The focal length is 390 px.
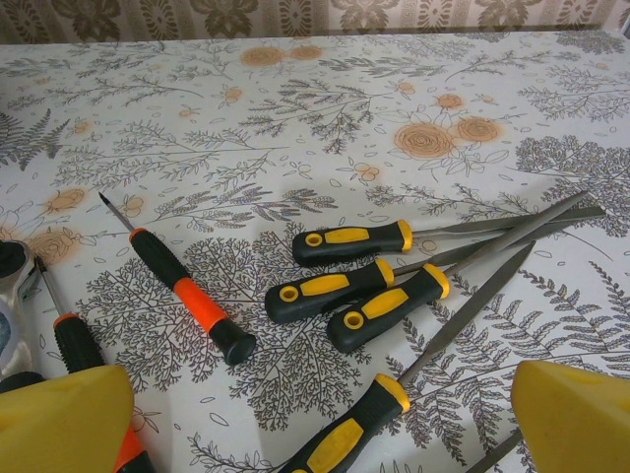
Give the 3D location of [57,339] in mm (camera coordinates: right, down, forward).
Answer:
(-115, 46, 168)

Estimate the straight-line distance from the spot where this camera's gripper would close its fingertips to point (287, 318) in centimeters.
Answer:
8.0

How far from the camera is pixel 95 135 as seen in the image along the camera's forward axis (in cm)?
28.1

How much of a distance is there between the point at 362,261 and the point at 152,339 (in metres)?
0.108

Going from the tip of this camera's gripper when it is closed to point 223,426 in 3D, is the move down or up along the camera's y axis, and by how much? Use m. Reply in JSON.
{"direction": "down", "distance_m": 0.039}

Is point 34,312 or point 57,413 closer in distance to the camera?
point 57,413

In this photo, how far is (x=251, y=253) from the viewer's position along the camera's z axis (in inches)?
8.11

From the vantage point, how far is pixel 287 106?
0.297 meters

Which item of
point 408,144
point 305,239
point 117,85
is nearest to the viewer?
point 305,239

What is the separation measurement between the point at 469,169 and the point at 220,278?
0.166m

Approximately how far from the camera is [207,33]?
0.405m

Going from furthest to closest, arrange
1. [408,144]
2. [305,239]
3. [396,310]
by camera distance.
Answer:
[408,144] → [305,239] → [396,310]

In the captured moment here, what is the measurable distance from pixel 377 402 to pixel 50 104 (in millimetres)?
338

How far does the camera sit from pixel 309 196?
9.17 inches

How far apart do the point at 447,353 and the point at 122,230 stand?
185 millimetres

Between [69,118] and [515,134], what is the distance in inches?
13.15

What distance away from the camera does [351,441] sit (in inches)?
5.29

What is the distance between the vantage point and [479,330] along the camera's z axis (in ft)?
0.570

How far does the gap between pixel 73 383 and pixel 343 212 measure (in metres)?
0.164

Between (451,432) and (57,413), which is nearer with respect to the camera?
(57,413)

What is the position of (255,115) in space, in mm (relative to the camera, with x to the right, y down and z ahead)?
(-47, -91, 290)

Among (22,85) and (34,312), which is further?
(22,85)

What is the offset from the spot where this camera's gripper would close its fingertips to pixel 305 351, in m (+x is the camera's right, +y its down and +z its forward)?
(-0.007, 0.015, 0.077)

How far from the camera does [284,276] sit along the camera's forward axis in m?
0.196

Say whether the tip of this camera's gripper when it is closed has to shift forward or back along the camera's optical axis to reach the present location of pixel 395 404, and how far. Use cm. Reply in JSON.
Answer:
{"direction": "forward", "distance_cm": 5.0}

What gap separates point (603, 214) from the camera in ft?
0.709

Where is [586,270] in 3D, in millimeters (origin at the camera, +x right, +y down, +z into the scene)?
(136, 17, 192)
